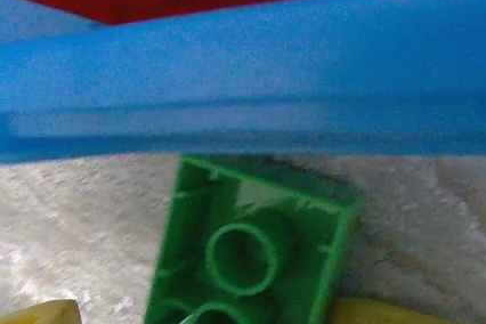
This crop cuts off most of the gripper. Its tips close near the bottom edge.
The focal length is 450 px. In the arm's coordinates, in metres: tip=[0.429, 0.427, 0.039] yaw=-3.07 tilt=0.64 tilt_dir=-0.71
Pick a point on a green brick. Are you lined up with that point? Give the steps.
Green brick: at (250, 264)
Going straight down, the gripper lands at: (207, 319)
Error right in the picture ≈ 0.010 m
Error up in the picture ≈ 0.012 m
Picture right, in the arm's axes = (cos(yaw), sin(yaw)) = (cos(-3.07), sin(-3.07)) = (-0.997, -0.072)
Picture up, in the arm's axes = (-sin(yaw), cos(yaw)) = (0.072, -0.997)
Move = error right × picture right + error up × picture up = 0.010 × (-0.997, -0.072) + 0.012 × (0.072, -0.997) = (-0.009, -0.013) m
Goal = tip + move = (0.429, 0.427) + (-0.009, -0.013) = (0.420, 0.414) m
Distance to move = √((-0.009)² + (-0.013)²) = 0.016 m
Lined up (within 0.02 m)? 0.016 < 0.02, so yes
